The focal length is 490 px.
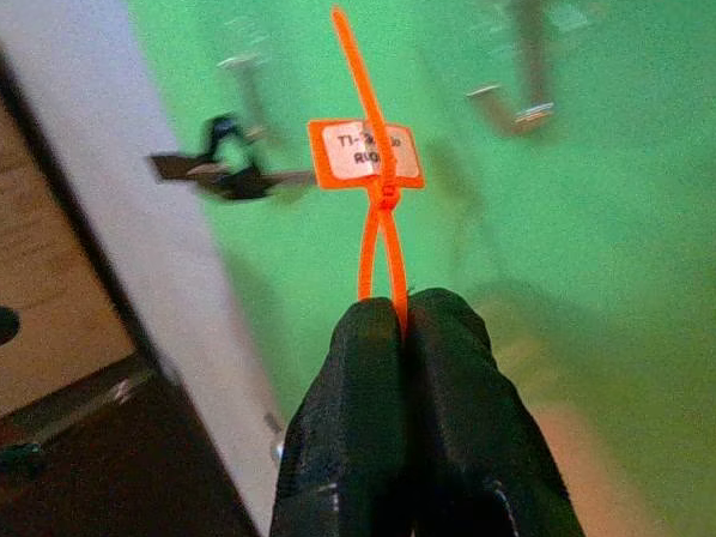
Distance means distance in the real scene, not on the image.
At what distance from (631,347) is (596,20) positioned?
6.5 cm

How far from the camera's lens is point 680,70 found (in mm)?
74

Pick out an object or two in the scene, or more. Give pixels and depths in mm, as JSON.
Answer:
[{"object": "labelled tag", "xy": [365, 158], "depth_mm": 104}]

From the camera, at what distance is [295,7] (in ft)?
0.438

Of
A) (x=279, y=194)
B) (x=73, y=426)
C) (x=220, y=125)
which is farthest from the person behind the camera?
(x=73, y=426)

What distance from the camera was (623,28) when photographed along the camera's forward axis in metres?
0.078

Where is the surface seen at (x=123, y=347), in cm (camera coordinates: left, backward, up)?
(30.4, -62.6, -10.2)

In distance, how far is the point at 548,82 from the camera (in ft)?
0.299

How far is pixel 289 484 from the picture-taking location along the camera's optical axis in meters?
0.061

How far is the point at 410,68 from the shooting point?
114 millimetres

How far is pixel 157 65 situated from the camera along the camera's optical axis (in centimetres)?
22.2

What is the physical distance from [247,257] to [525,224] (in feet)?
0.554

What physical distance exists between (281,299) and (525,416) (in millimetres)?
184

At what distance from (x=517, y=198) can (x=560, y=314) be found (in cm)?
3.0

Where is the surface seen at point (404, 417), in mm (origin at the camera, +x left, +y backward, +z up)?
(-6, -64, -20)

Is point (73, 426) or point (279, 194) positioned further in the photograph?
point (73, 426)

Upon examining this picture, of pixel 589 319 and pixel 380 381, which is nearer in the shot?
pixel 380 381

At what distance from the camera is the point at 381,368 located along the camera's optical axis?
0.229ft
